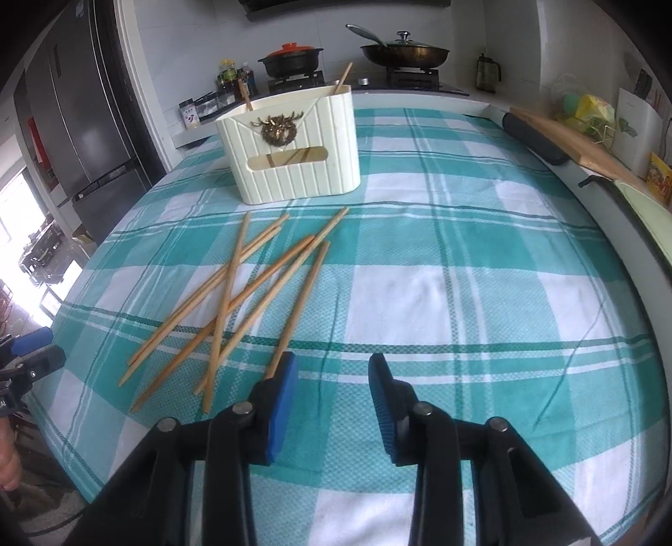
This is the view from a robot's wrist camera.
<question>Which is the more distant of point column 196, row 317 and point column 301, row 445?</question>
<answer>point column 196, row 317</answer>
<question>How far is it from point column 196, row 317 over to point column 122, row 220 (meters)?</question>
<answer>0.429 m</answer>
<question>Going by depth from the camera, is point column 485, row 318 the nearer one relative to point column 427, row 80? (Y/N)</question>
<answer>Y</answer>
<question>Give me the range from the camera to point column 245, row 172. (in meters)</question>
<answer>0.280 m</answer>
